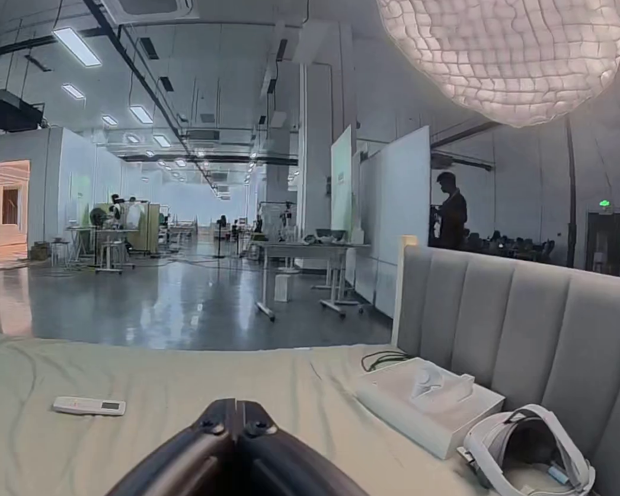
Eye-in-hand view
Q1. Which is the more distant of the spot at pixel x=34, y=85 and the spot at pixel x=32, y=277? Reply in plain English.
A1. The spot at pixel x=34, y=85.

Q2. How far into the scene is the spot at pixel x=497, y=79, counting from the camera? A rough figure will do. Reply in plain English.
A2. That's 3 feet.

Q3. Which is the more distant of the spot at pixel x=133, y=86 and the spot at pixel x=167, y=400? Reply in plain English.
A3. I'd go with the spot at pixel x=133, y=86.

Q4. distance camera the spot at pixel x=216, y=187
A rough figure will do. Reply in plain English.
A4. Around 23 feet.

